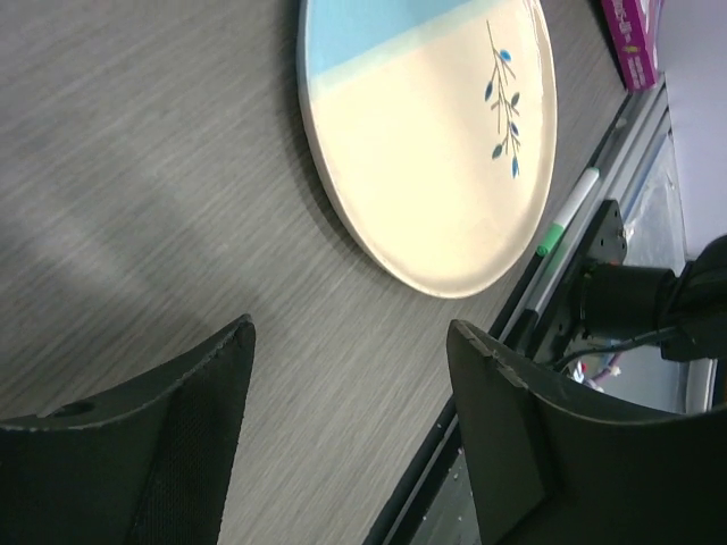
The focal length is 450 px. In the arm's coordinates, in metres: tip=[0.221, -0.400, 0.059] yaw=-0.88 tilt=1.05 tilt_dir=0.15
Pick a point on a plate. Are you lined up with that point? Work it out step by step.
Plate: at (429, 108)
Spot straight below the gripper: (281, 315)
Error right in the picture ≈ 0.080 m
Error up in the picture ≈ 0.100 m
Picture right, in the arm's axes = (cos(yaw), sin(yaw)) = (cos(-0.88), sin(-0.88)) = (0.637, -0.771)
Picture up, in the arm's axes = (-sin(yaw), cos(yaw)) = (0.771, 0.637)
Move = error right × picture right + error up × picture up = 0.080 × (0.637, -0.771) + 0.100 × (0.771, 0.637) = (0.128, 0.002) m
Goal = tip + move = (0.221, -0.400) + (0.128, 0.002) = (0.349, -0.398) m
Distance to move = √(0.128² + 0.002²) = 0.128 m
Lined up (within 0.02 m)? 0.128 ≥ 0.02, so no
